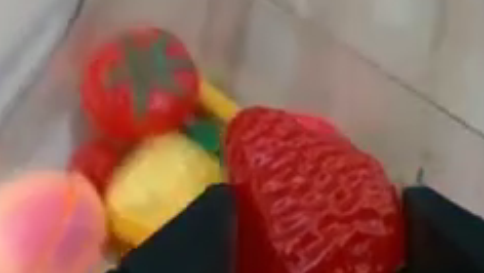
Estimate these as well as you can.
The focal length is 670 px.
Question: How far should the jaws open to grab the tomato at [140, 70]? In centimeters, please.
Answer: 5.4

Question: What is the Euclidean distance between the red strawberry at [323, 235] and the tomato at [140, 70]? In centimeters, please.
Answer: 21.3

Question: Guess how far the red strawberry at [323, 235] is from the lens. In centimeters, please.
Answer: 9.6

